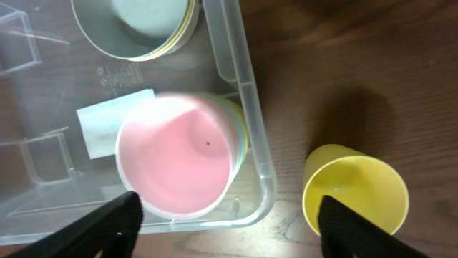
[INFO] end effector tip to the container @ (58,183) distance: 371 millimeters.
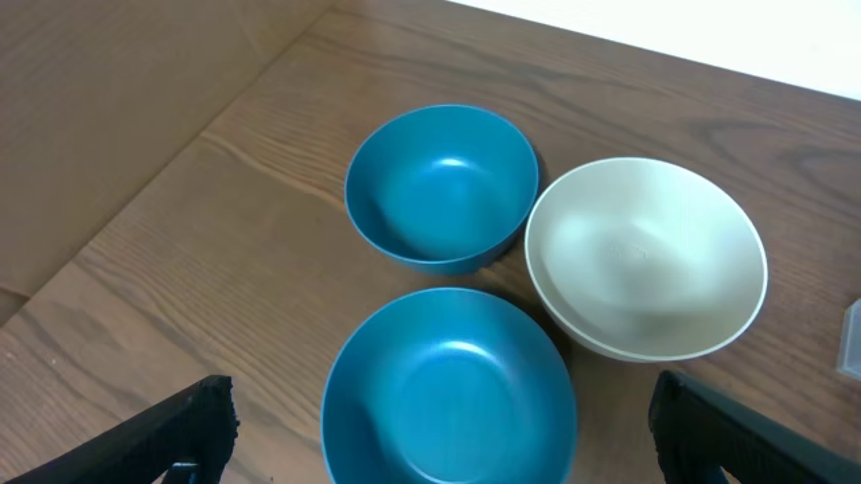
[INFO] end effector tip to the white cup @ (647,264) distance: 343 millimeters.
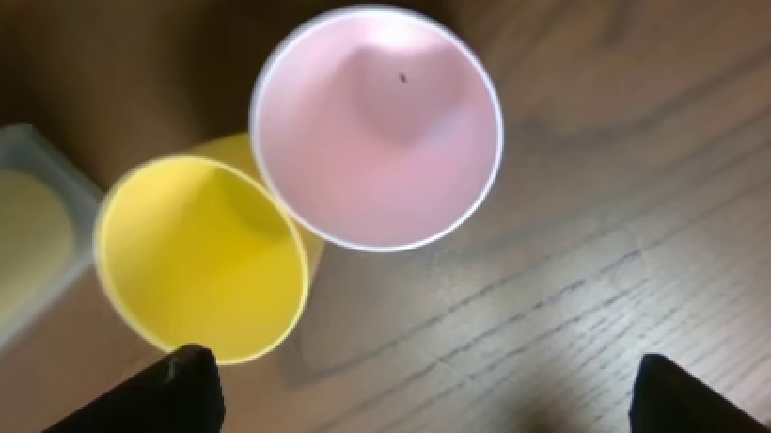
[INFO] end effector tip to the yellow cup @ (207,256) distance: 183 millimeters.
